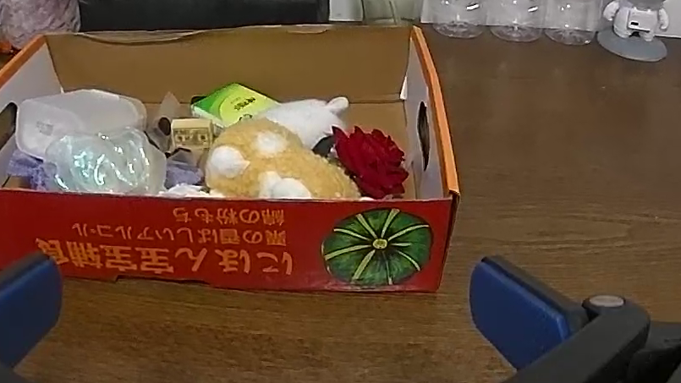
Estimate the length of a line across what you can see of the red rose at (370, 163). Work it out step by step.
Physical size ≈ 5.2 cm
Endpoints: (329, 155), (408, 171)
Size in pixels = √((408 - 329)² + (171 - 155)²) = 81 px
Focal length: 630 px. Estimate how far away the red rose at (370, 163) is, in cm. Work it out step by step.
Depth = focal length × physical size / size in pixels = 630 × 5.2 / 81 = 40.4 cm
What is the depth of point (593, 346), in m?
0.072
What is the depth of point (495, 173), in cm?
43.4
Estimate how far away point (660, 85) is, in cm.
53.2
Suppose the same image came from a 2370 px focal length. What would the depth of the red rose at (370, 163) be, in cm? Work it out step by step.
Depth = focal length × physical size / size in pixels = 2370 × 5.2 / 81 = 152.1 cm
